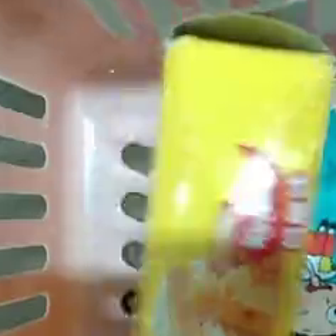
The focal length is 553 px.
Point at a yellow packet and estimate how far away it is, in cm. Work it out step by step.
Position in the image: (227, 282)
Edge pixels: (140, 291), (297, 310)
Span in the image = sqrt((297 - 140)^2 + (310 - 291)^2) = 158 px
Physical span ≈ 3.1 cm
Depth = focal length * physical span / span in the image = 553 * 3.1 / 158 = 10.8 cm
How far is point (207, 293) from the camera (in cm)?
10.6
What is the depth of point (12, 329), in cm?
16.9
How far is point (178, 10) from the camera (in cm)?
16.2
